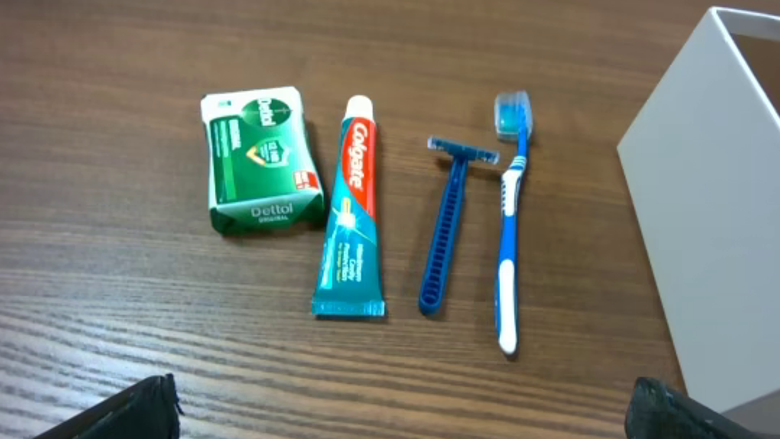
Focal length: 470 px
Which way should the gripper drift, right or left, to bump into the green soap box at x=265, y=182? -> left
If the green soap box at x=265, y=182 were slid sideways to the nearer side edge of the photo, which edge would it reach, right or left? -> left
